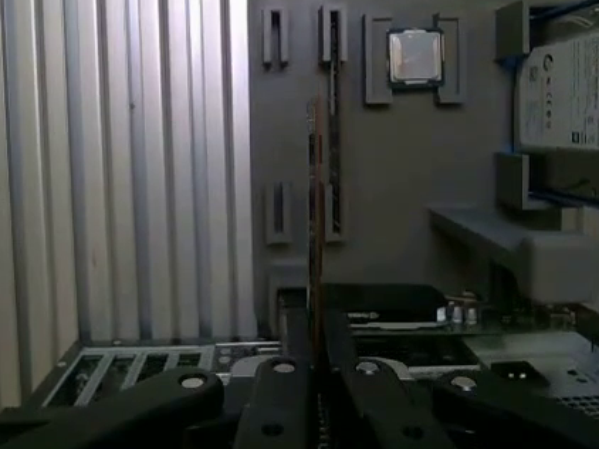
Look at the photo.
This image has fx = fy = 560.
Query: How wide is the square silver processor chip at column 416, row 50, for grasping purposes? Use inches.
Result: 1.3 inches
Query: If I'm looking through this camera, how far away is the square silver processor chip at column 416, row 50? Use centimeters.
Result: 34.7 centimeters
